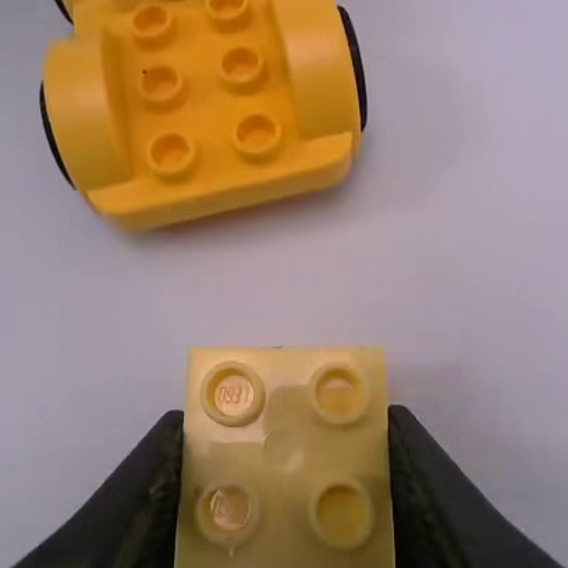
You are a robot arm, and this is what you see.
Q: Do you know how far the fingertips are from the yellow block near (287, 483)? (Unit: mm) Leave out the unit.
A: 14
